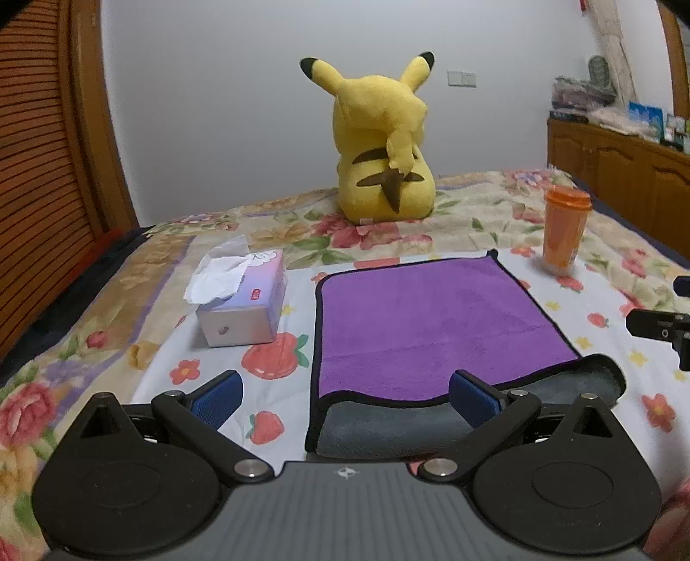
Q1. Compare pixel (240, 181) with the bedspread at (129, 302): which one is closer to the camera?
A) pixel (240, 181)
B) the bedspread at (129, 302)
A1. B

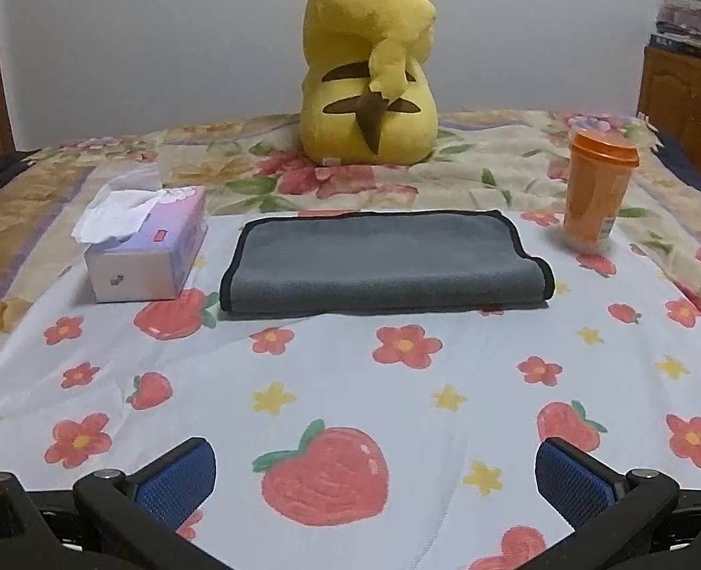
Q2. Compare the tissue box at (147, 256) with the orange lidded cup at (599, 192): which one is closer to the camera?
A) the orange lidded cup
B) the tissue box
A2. B

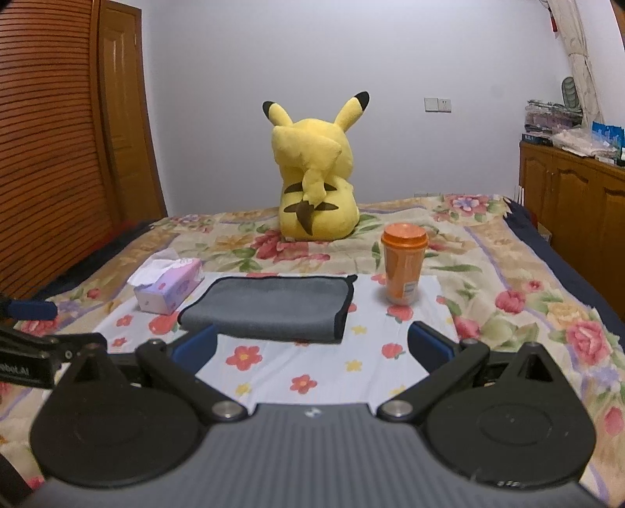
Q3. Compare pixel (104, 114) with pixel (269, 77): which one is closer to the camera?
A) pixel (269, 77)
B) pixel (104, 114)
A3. B

